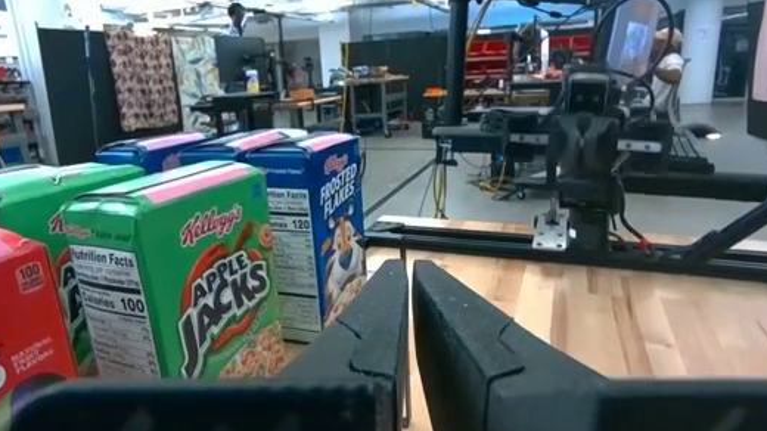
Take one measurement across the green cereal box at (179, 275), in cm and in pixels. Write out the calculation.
Actual size ≈ 8.3 cm
Endpoints: (81, 289), (272, 263)
Apparent size = √((272 - 81)² + (289 - 263)²) = 193 px
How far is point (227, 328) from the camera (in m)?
0.21
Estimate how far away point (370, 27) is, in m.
5.74
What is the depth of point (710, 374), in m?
0.47
